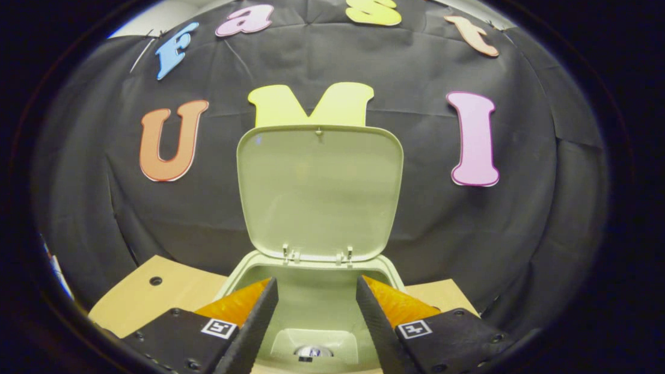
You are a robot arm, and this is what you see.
**Question:** Which is farther out, the raised lid located at (319, 193) or the spot at (421, 142)?
**Answer:** Of the raised lid located at (319, 193) and the spot at (421, 142), the more distant from the viewpoint is the spot at (421, 142).

**Question:** distance camera the spot at (306, 252)
**Answer:** The camera depth at the spot at (306, 252) is 24.6 centimetres.

**Question:** Is it more than 42 centimetres from the camera to the spot at (388, 205)?
**Answer:** No

**Question:** From the camera's point of view, is the spot at (311, 61) more than 100 centimetres away?
**Answer:** No

**Question:** Estimate the camera's range to the spot at (237, 106).
**Answer:** The camera depth at the spot at (237, 106) is 45.0 centimetres.

